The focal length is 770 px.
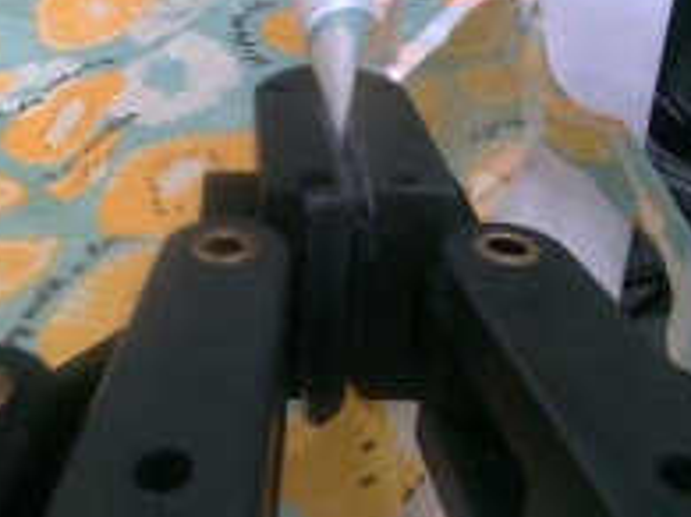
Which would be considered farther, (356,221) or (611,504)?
(356,221)

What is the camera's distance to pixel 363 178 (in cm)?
9.5

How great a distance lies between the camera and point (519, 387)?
68 mm

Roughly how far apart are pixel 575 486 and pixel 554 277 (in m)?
0.03

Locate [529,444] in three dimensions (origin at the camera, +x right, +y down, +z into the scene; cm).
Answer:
(1.5, 1.5, 6.7)

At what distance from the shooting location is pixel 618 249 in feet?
1.12

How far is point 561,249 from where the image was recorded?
86mm

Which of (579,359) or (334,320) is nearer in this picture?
(579,359)

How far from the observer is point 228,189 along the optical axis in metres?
0.11

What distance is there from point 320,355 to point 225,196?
2.6cm

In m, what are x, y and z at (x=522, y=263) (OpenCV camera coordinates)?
(0.018, 0.000, 0.083)

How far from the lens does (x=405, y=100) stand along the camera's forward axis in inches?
4.71

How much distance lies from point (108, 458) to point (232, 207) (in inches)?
2.04

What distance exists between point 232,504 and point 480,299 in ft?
0.11

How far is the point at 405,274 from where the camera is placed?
0.09m

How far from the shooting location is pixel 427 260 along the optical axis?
94 mm

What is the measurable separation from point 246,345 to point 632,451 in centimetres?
3.2

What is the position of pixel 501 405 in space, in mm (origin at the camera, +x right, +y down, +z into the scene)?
(14, 13, 72)

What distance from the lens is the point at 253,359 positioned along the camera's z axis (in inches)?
2.64

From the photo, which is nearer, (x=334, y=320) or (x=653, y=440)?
(x=653, y=440)
